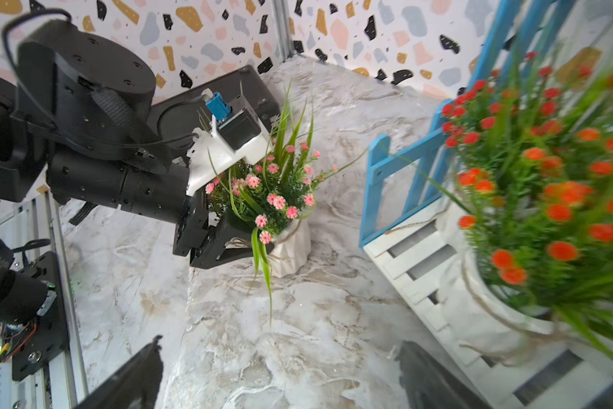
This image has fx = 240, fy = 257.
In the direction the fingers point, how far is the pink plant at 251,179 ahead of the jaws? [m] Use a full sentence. The forward distance from the fingertips along the approach axis to the pink plant at 251,179 is 0.156 m.
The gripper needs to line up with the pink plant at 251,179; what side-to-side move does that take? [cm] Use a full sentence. Measured sideways from the fingers, the position of the pink plant at 251,179 is 3.0 cm to the left.
